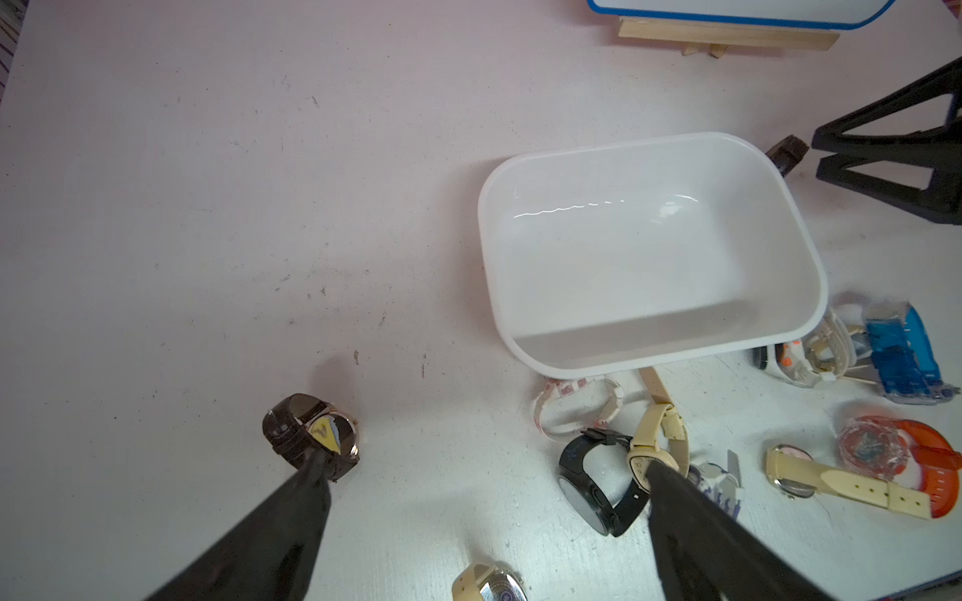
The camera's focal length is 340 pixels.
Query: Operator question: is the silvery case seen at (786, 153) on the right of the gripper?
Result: Yes
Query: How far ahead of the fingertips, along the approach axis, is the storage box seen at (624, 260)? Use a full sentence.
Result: The along-axis distance from the fingertips to the storage box seen at (624, 260) works out to 22.6 cm.
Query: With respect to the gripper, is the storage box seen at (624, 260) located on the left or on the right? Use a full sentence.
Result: To center on the storage box seen at (624, 260), the arm must translate right.
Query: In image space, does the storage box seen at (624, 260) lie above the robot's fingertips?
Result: Yes.
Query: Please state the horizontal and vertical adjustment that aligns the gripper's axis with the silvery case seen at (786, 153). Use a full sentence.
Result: In the gripper's own frame, pointing the fingers straight at the silvery case seen at (786, 153) calls for a shift of 26.8 cm to the right and 5.9 cm up.
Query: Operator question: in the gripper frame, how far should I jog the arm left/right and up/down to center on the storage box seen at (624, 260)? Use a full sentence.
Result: In the gripper's own frame, pointing the fingers straight at the storage box seen at (624, 260) calls for a shift of 13.0 cm to the right and 2.4 cm down.
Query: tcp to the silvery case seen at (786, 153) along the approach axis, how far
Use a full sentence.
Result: In the gripper's forward direction, the gap from the tips to the silvery case seen at (786, 153) measures 25.3 cm.
